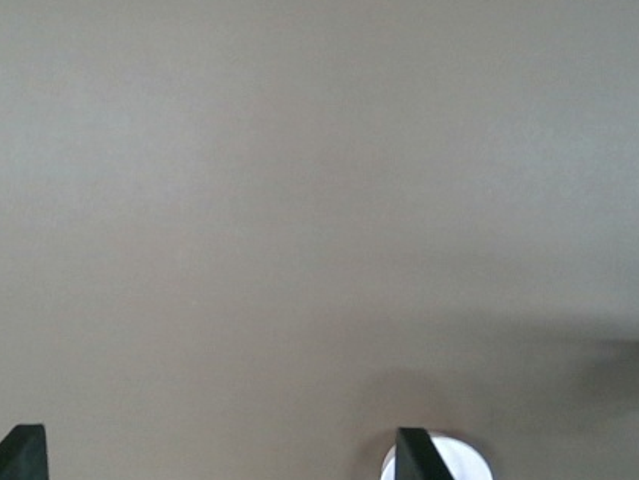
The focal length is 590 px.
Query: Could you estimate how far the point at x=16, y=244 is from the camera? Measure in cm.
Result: 61.0 centimetres
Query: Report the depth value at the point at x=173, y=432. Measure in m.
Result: 0.639 metres
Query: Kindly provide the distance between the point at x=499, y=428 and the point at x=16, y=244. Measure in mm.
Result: 563 millimetres
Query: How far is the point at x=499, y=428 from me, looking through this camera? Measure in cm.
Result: 66.5 centimetres
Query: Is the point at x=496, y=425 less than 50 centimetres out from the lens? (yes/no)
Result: No
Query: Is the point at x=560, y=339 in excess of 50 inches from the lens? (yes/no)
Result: No
